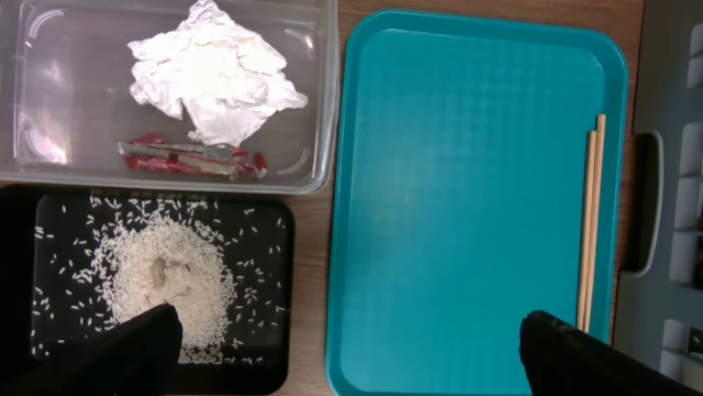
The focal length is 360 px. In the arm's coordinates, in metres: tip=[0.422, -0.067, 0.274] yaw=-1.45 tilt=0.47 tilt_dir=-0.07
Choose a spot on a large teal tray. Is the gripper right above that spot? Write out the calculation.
Large teal tray: pixel (477, 94)
Spot straight below the gripper: (326, 231)
Offset right in the picture ≈ 0.160 m
Offset up in the picture ≈ 0.148 m
Picture right, in the arm's axes = (cos(yaw), sin(yaw)) = (cos(-1.45), sin(-1.45)) = (0.121, -0.993)
Picture up, in the arm's axes = (-sin(yaw), cos(yaw)) = (0.993, 0.121)
Move = offset right × picture right + offset up × picture up = 0.160 × (0.121, -0.993) + 0.148 × (0.993, 0.121) = (0.166, -0.141) m
Target = tip + move = (0.422, -0.067) + (0.166, -0.141) = (0.588, -0.208) m
Length of the move = √(0.166² + (-0.141)²) = 0.218 m
Lined up (within 0.02 m)? 0.218 ≥ 0.02, so no
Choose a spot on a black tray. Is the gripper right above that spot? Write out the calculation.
Black tray: pixel (257, 378)
Spot straight below the gripper: (326, 231)
Offset right in the picture ≈ -0.071 m
Offset up in the picture ≈ -0.152 m
Picture right, in the arm's axes = (cos(yaw), sin(yaw)) = (cos(-1.45), sin(-1.45)) = (0.121, -0.993)
Picture up, in the arm's axes = (-sin(yaw), cos(yaw)) = (0.993, 0.121)
Move = offset right × picture right + offset up × picture up = -0.071 × (0.121, -0.993) + (-0.152) × (0.993, 0.121) = (-0.160, 0.052) m
Target = tip + move = (0.422, -0.067) + (-0.160, 0.052) = (0.262, -0.015) m
Length of the move = √((-0.160)² + 0.052²) = 0.168 m
Lined up (within 0.02 m)? 0.168 ≥ 0.02, so no
